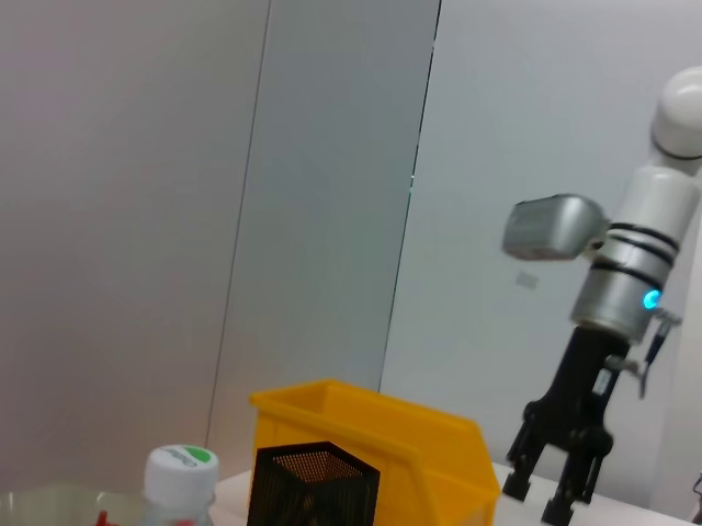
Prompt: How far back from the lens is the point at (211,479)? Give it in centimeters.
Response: 30.2 cm

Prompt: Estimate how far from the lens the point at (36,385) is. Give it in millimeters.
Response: 513 mm

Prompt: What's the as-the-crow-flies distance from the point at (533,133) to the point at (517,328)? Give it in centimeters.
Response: 28.0 cm

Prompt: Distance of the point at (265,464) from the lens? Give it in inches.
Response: 20.3 in

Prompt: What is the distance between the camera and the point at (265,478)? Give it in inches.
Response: 20.2 in

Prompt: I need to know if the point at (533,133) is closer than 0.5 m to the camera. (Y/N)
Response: N

